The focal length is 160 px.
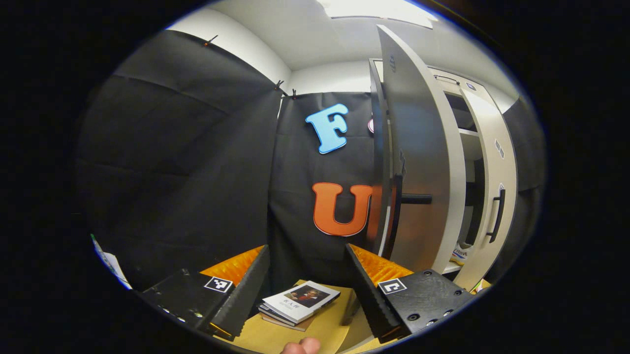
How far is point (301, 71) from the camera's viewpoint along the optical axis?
4.659 ft

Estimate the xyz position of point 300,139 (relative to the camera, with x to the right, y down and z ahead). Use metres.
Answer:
(-0.070, -0.238, 0.822)

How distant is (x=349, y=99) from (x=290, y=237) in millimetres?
949

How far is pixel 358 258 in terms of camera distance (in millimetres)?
112

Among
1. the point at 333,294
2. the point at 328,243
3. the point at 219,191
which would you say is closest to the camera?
the point at 333,294

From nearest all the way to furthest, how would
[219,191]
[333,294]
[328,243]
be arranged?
[333,294] → [219,191] → [328,243]

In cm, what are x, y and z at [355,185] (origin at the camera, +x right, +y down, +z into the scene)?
(19.9, 3.7, 73.4)

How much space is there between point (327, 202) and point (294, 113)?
1.991 feet

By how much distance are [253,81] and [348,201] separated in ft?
2.804

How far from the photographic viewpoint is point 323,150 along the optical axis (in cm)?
80.7

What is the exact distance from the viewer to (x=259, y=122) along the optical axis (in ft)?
2.373

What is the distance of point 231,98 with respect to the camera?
547 millimetres

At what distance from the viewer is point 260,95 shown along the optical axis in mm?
702

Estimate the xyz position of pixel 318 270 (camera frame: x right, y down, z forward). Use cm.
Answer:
(2.4, 53.7, 68.2)

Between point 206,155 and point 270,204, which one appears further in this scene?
point 270,204

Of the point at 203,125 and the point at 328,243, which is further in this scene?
the point at 328,243

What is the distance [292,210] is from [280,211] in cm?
6.5

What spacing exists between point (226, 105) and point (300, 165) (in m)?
0.495

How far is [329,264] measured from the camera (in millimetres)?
680

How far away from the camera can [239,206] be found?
639mm

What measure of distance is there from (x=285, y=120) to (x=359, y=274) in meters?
0.913

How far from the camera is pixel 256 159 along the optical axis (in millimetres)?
725

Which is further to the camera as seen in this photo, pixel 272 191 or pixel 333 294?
pixel 272 191
